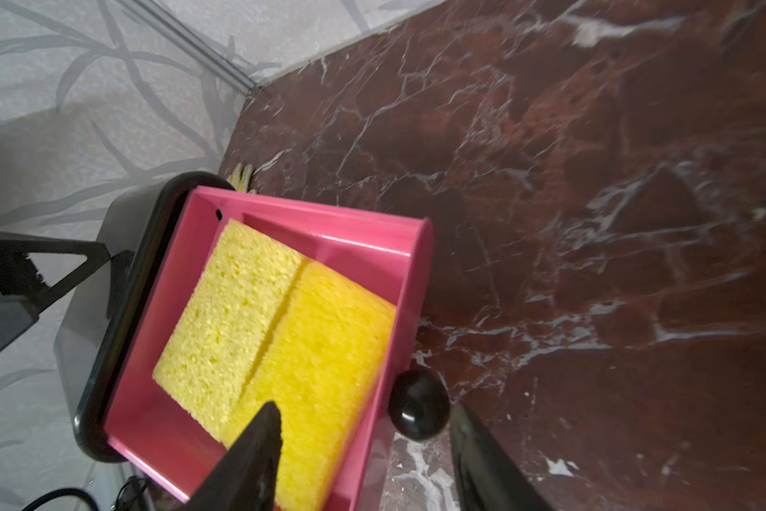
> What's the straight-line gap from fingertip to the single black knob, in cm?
It's 5.5 centimetres.
